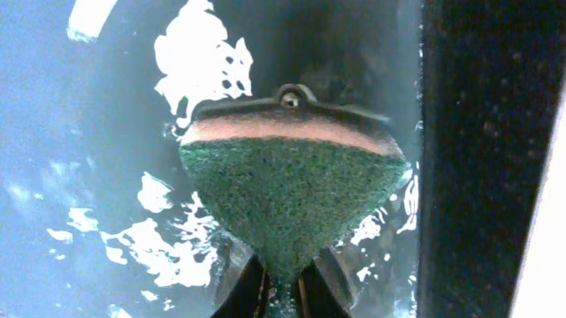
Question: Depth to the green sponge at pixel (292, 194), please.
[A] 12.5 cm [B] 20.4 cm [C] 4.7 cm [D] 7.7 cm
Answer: D

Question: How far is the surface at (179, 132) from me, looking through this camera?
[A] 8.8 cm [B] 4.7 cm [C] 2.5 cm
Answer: A

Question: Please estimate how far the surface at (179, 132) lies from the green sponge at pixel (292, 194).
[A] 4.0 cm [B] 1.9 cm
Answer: A

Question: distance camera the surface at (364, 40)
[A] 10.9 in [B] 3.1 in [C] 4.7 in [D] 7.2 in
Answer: B

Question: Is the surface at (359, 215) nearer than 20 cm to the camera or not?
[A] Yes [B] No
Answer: A

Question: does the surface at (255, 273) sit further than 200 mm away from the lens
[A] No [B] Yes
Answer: A

